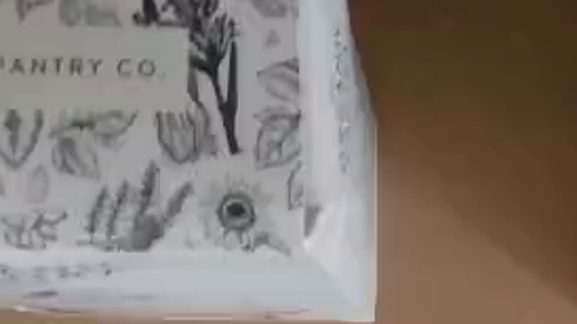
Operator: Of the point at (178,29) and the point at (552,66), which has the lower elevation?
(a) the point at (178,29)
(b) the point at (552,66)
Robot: b
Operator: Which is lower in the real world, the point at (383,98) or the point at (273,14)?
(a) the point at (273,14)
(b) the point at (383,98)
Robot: b
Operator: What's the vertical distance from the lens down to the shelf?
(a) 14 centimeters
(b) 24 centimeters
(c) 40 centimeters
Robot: c
